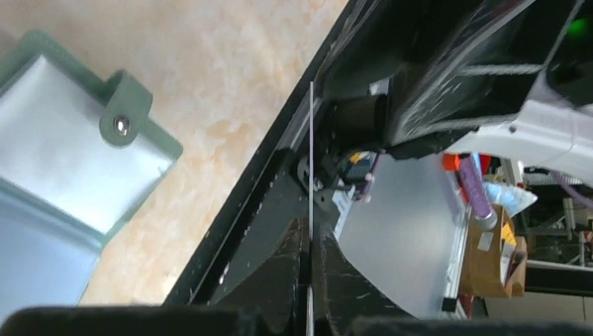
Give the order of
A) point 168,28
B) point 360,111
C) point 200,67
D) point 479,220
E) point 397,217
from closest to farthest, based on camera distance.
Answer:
point 168,28 < point 200,67 < point 360,111 < point 397,217 < point 479,220

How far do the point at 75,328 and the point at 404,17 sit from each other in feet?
0.589

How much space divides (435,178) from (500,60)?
646mm

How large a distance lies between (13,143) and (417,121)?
191 mm

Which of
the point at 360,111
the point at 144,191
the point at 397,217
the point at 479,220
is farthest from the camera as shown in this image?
the point at 479,220

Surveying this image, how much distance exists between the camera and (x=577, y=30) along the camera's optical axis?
0.828ft

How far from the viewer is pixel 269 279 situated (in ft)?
0.301

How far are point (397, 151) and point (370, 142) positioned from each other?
37mm

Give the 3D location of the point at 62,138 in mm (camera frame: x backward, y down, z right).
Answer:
(-222, -15, -120)

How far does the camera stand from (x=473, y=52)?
0.154 metres

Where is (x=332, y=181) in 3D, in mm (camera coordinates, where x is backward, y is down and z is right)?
(-464, 15, 39)

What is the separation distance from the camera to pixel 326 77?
0.161 m

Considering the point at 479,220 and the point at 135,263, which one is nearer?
the point at 135,263

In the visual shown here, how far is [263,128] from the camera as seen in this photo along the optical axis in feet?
1.310

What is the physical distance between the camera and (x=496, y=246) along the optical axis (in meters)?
2.974

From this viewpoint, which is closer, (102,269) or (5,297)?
(5,297)

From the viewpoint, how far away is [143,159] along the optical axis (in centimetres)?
24.9

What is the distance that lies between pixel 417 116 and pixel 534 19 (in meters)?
0.070

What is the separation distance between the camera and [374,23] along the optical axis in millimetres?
167

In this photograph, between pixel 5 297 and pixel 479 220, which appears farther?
pixel 479 220

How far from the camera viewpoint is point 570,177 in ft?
1.460

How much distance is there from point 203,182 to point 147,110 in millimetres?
106

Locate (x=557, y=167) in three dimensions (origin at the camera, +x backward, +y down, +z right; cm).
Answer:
(-42.7, -0.1, 26.7)
